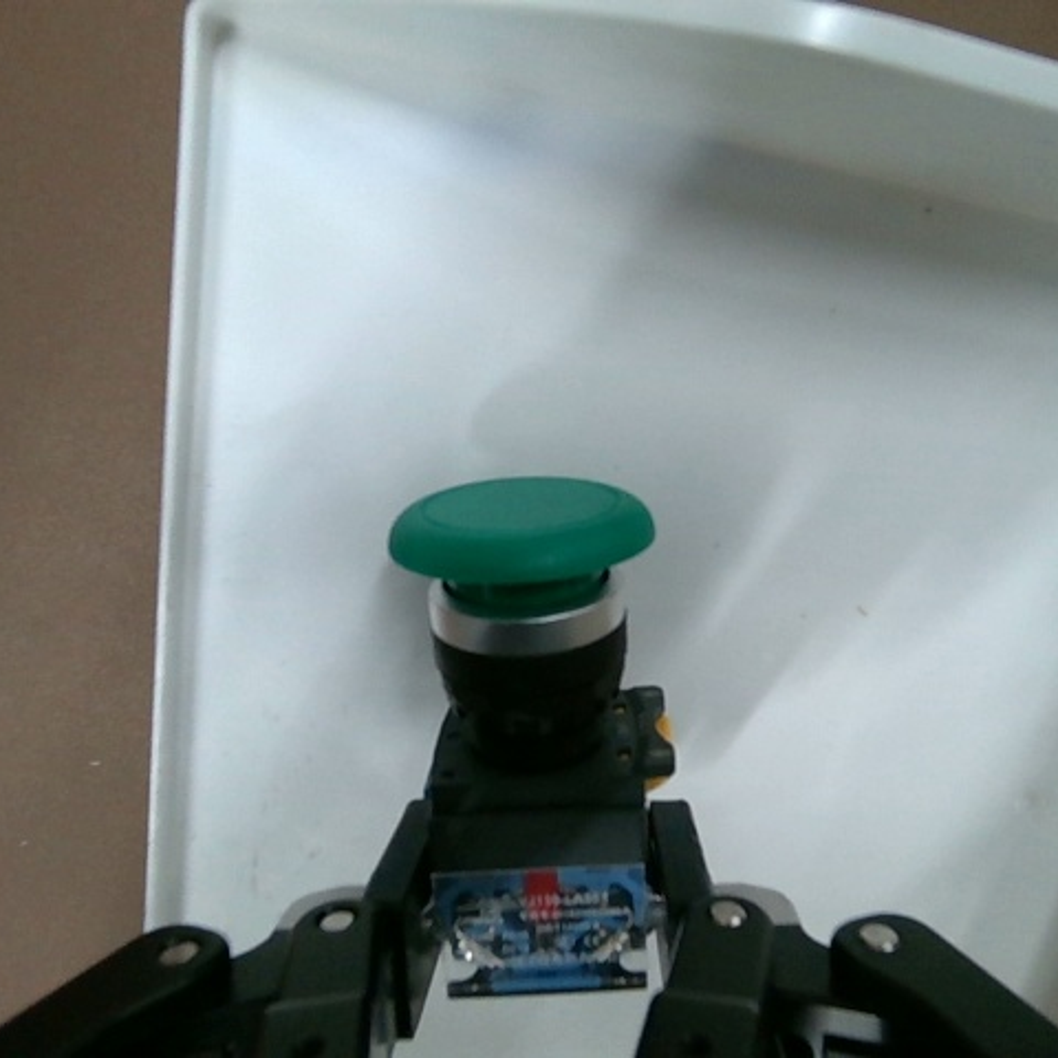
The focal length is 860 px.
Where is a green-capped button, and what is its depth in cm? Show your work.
Position in the image: (508, 541)
Endpoints: (389, 542), (649, 542)
Span in pixels = 649 - 389 = 260 px
True span ≈ 4.0 cm
Depth = focal length · true span / span in pixels = 860 · 4.0 / 260 = 13.2 cm
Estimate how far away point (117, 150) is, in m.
0.200
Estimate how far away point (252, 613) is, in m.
0.179
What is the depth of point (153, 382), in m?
0.219
